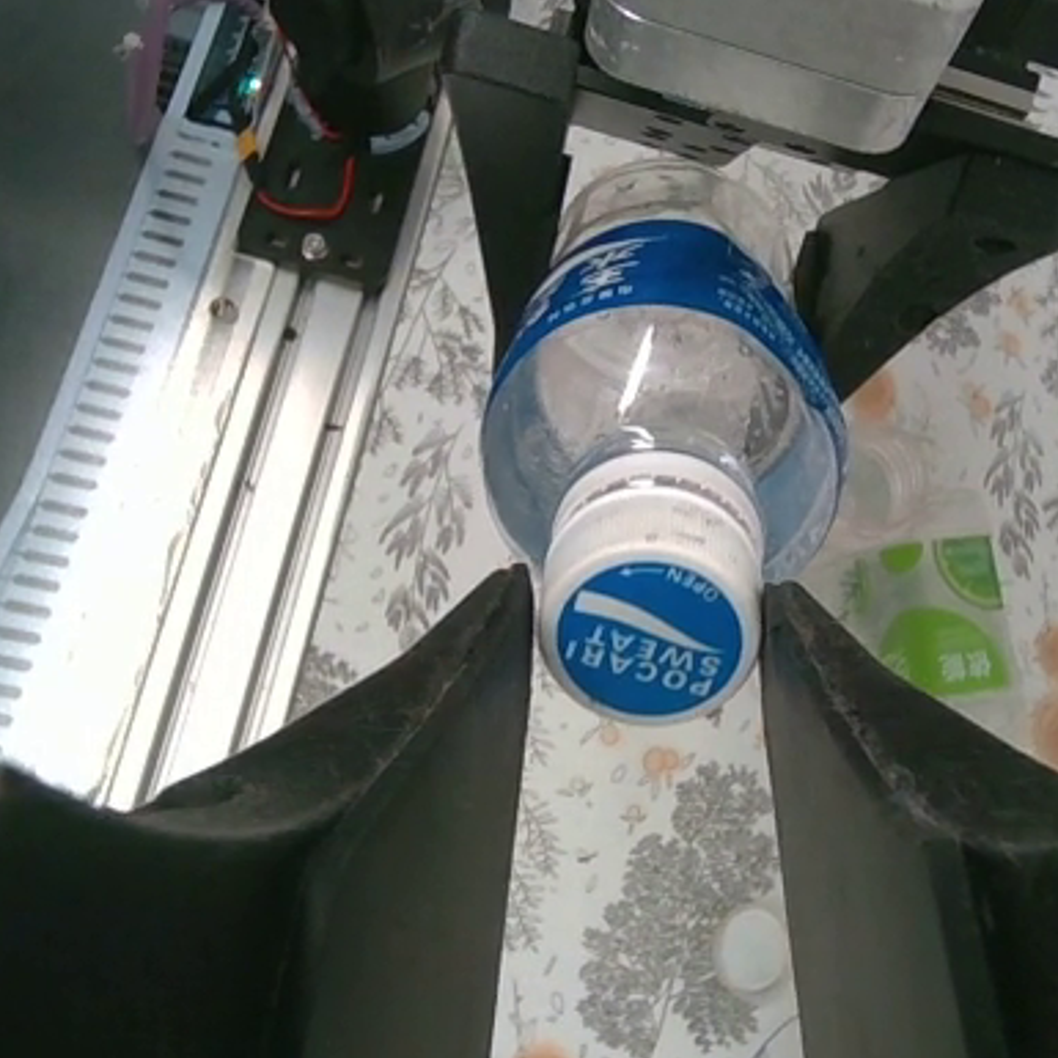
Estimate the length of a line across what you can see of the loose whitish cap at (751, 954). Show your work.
Actual span ≈ 3.8 cm
Edges: (751, 908), (751, 998)
Span in the image = 998 - 908 = 90 px
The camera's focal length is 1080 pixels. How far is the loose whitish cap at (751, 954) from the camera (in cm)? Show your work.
Depth = focal length * actual span / span in the image = 1080 * 3.8 / 90 = 45.6 cm
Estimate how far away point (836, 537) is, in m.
0.554
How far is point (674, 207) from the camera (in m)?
0.214
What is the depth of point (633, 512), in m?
0.140
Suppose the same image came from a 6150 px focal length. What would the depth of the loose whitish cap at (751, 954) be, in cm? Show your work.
Depth = focal length * actual span / span in the image = 6150 * 3.8 / 90 = 259.7 cm
